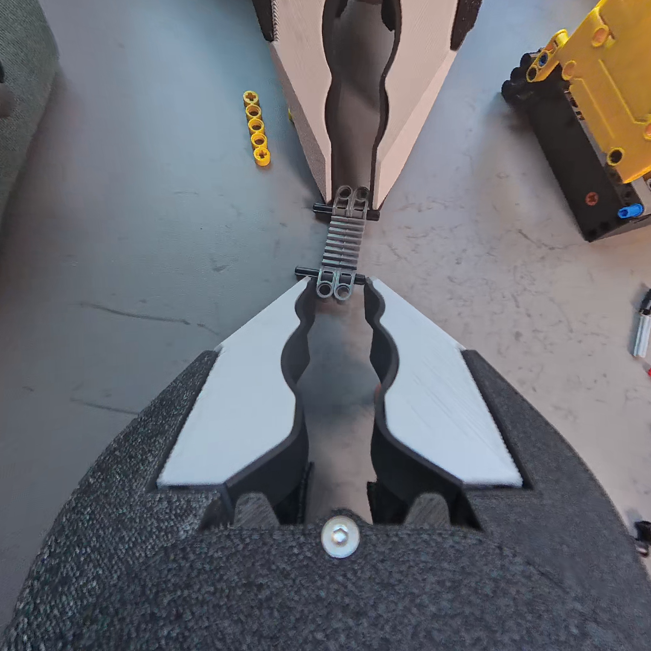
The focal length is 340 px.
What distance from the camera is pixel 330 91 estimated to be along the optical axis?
131mm

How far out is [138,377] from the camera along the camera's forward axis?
0.463ft

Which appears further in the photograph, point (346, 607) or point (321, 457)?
point (321, 457)

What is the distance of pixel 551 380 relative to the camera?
0.161 meters

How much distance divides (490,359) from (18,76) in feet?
0.731

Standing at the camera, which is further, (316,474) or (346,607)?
(316,474)

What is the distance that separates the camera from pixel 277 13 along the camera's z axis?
0.119 m

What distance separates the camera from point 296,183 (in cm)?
16.6

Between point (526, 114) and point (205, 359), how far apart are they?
0.223 m

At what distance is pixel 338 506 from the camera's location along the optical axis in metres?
0.140

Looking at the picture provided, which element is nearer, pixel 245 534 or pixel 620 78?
pixel 245 534

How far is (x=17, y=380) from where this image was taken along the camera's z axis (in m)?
0.136

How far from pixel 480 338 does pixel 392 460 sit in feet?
0.360

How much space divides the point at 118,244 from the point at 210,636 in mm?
148

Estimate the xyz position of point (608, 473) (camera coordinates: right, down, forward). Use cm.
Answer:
(13.2, 6.9, 15.6)

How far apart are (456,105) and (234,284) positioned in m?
0.160

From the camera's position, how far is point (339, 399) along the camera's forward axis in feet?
0.487

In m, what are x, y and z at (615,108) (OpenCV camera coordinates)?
(0.127, -0.095, 0.141)

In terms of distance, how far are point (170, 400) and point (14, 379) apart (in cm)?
9.7

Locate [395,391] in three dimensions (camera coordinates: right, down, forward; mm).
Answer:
(17, 16, 82)

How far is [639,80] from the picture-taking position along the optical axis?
130 mm
